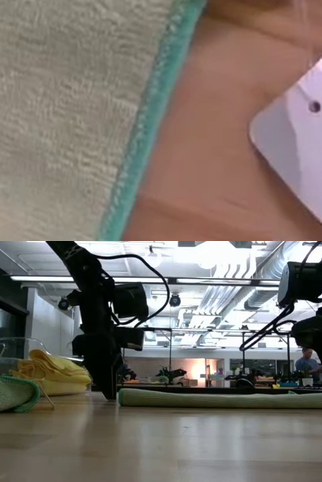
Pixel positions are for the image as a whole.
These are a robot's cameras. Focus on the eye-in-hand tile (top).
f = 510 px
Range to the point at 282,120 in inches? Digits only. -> 5
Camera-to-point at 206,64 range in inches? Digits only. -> 5
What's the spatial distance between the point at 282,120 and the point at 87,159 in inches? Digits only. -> 2
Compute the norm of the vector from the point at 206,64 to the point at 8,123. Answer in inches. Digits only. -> 2
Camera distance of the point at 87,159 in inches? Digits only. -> 5
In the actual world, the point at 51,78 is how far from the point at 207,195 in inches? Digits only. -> 2
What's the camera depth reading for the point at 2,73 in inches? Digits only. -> 5
